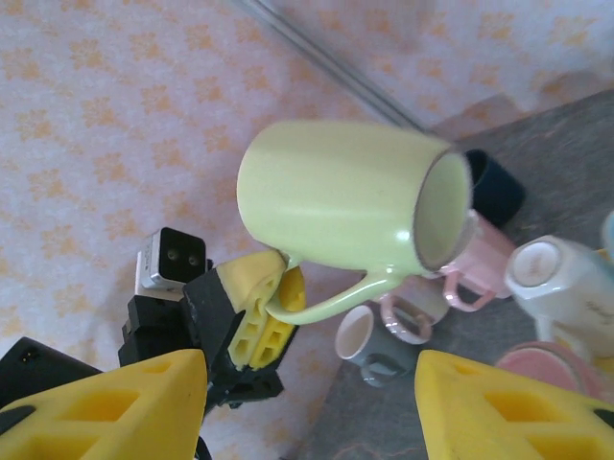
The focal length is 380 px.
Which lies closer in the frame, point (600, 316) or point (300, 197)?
point (300, 197)

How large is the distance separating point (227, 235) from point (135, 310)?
475 millimetres

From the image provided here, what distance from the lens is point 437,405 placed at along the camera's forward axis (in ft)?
0.258

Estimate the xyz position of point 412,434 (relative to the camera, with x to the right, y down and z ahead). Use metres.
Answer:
(0.132, 0.271, 0.486)

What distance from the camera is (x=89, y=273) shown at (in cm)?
61.0

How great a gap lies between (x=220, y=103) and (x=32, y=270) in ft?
1.360

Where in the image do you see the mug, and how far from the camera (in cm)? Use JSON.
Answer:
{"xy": [336, 196], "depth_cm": 16.9}

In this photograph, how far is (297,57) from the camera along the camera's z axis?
0.748m

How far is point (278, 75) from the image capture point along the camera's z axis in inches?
28.86

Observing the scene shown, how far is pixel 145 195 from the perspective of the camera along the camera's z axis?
642 mm

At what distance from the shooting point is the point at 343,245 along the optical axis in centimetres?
17.4

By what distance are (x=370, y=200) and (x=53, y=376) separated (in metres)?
0.225

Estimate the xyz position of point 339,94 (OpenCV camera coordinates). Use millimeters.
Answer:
(59, -276, 779)

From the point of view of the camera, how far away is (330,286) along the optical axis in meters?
0.765

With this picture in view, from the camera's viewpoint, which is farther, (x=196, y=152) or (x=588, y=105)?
(x=196, y=152)

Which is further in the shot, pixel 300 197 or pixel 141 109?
pixel 141 109

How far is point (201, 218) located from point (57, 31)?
0.376 metres

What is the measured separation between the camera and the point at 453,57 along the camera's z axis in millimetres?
614
